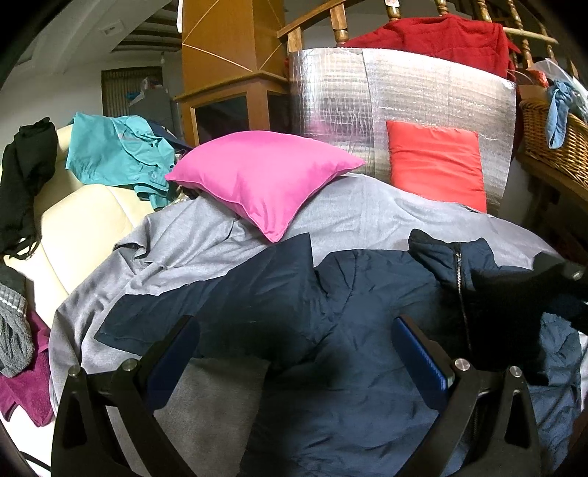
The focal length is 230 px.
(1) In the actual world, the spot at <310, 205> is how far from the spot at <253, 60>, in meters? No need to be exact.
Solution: 0.63 m
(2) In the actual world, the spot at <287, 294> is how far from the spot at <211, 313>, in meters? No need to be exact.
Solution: 0.10 m
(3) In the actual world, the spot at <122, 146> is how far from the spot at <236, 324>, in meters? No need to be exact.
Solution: 0.71 m
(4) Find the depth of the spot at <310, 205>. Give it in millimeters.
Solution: 543 mm
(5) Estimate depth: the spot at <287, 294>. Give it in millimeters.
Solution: 225 mm
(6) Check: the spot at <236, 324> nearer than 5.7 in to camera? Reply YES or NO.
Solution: NO
